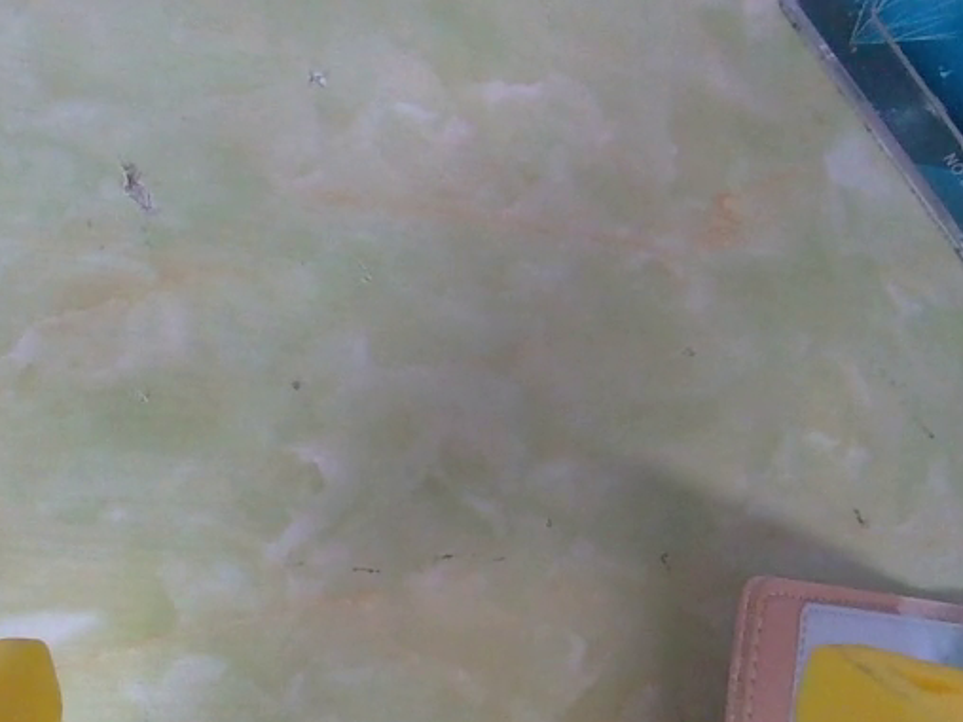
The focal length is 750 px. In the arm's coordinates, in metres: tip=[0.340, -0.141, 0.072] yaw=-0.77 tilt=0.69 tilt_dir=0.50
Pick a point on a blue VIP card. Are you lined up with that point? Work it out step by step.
Blue VIP card: pixel (916, 27)
Where the gripper would land if lowered straight down: (359, 587)
Gap right in the image ≈ 0.127 m
Gap up in the image ≈ 0.130 m
Image right, in the arm's axes = (cos(yaw), sin(yaw)) = (cos(-0.77), sin(-0.77)) = (0.718, -0.696)
Image up, in the arm's axes = (-sin(yaw), cos(yaw)) = (0.696, 0.718)
Move = gap right · image right + gap up · image up = 0.127 · (0.718, -0.696) + 0.130 · (0.696, 0.718) = (0.182, 0.005) m
Target = tip + move = (0.340, -0.141) + (0.182, 0.005) = (0.522, -0.136) m
Distance to move = √(0.182² + 0.005²) = 0.182 m
Lined up (within 0.02 m)? 0.182 ≥ 0.02, so no
